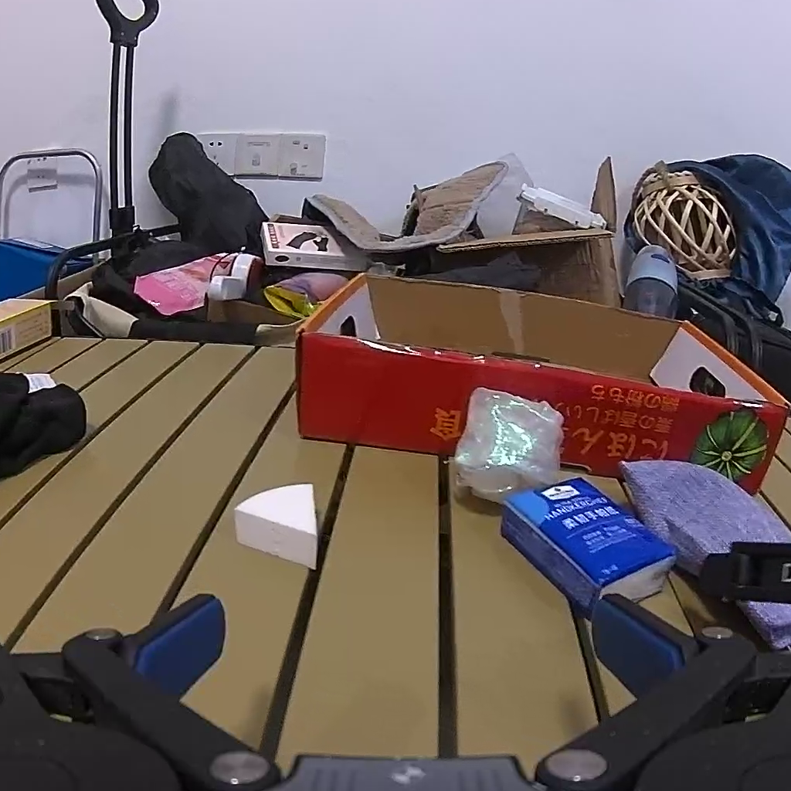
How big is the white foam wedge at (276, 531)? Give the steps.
Actual span ≈ 3.4 cm
Endpoints: (276, 487), (276, 556)
Apparent span = 556 − 487 = 69 px
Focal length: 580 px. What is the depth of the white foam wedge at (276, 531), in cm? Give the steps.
Distance from the camera = focal length × actual span ÷ apparent span = 580 × 3.4 ÷ 69 = 28.6 cm
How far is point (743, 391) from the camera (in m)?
0.393
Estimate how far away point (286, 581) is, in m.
0.253
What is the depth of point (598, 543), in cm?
25.6
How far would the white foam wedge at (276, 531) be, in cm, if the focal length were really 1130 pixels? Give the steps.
Distance from the camera = focal length × actual span ÷ apparent span = 1130 × 3.4 ÷ 69 = 55.7 cm
